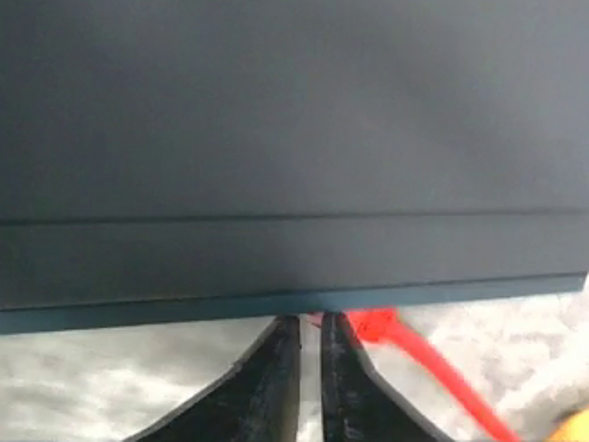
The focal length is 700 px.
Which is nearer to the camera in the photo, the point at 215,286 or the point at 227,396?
the point at 227,396

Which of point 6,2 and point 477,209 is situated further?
point 477,209

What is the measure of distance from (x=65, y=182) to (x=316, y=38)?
4.5 centimetres

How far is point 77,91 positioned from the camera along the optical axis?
10.4cm

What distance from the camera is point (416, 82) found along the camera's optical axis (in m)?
0.12

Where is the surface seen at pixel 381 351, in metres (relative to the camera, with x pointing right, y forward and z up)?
(0.025, 0.202, -0.038)

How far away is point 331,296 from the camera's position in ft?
0.44

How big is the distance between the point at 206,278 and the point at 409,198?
40 mm

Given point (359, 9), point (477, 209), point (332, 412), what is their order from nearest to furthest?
point (332, 412) → point (359, 9) → point (477, 209)

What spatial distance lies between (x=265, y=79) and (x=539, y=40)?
51mm

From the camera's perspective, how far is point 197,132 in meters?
0.11

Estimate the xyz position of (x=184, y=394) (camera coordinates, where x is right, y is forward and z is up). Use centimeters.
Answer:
(-2.9, 18.7, -4.6)

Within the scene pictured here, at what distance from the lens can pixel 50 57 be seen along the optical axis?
0.10 meters

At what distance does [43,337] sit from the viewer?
0.17 m

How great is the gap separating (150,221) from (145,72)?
0.03 meters

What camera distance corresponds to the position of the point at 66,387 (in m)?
0.18

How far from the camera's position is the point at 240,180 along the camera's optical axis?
0.388 feet

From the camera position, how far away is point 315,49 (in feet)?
0.37

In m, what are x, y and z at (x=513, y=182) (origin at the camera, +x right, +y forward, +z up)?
(0.043, 0.136, 0.007)

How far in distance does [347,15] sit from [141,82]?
34 millimetres

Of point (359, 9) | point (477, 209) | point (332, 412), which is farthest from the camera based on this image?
point (477, 209)

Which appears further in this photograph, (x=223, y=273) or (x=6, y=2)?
(x=223, y=273)

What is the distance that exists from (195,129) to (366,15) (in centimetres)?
3.3
